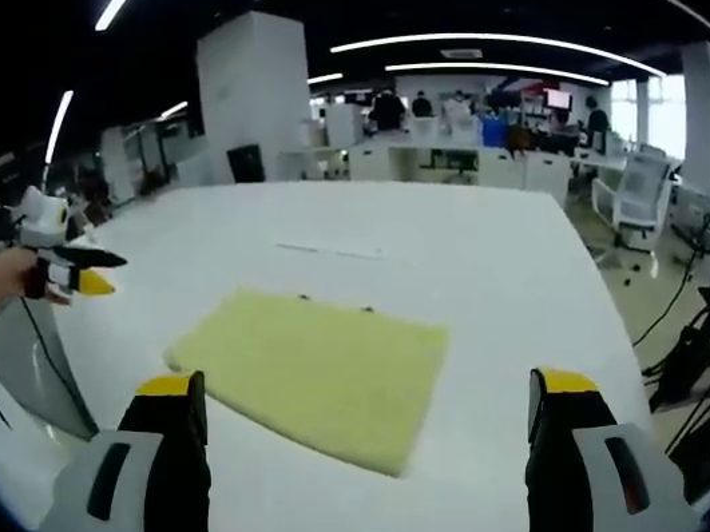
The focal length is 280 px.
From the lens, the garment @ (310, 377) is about 33 cm away.
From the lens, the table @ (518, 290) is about 43 cm away.
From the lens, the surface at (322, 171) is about 348 cm away.
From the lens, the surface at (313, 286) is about 52 cm away.
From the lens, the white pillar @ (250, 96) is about 260 cm away.
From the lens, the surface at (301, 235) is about 73 cm away.
